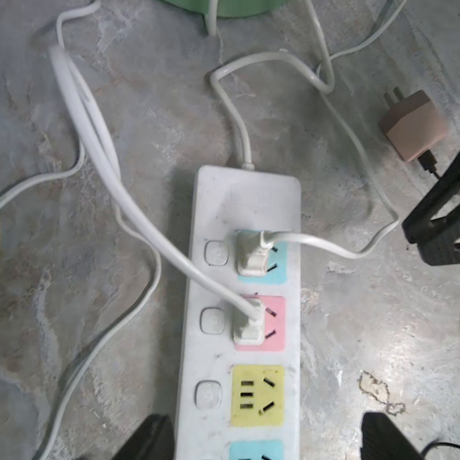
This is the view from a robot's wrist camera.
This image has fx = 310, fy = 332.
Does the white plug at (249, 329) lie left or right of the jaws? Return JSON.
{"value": "left"}
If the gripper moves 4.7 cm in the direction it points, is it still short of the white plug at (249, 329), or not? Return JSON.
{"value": true}
